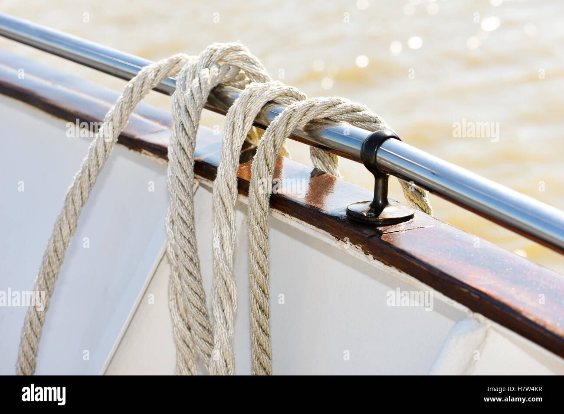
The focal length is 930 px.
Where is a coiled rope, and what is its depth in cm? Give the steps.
Pixel: (225, 201)
Opposite edges: (30, 373), (264, 69)
Apparent span = √((264 − 30)² + (373 − 69)²) = 384 px
Physical span ≈ 40.0 cm
Depth = focal length × physical span ÷ apparent span = 930 × 40.0 ÷ 384 = 96.9 cm
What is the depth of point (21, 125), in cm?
125.8
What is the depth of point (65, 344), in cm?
114.7
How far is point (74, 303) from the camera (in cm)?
115.0
